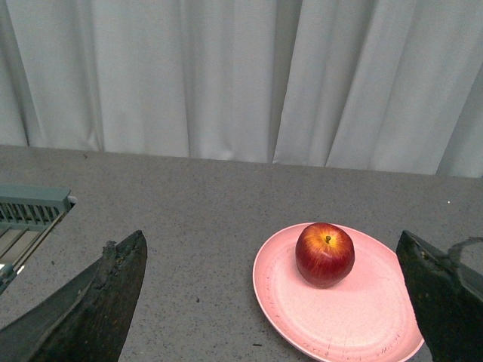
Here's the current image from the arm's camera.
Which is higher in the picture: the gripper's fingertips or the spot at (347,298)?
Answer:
The gripper's fingertips.
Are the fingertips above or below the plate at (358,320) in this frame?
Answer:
Above.
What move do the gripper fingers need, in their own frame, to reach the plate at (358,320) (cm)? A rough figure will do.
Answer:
Right: 14 cm, down: 27 cm, forward: 16 cm.
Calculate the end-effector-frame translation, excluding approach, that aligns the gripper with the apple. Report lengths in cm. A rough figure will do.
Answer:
Right: 10 cm, down: 20 cm.
